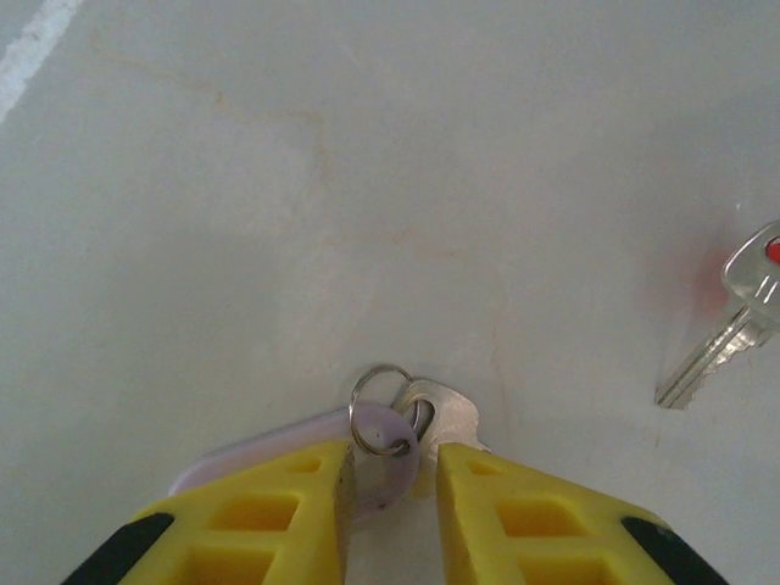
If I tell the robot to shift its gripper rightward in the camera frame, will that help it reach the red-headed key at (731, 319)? yes
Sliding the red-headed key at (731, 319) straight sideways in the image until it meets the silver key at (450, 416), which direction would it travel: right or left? left
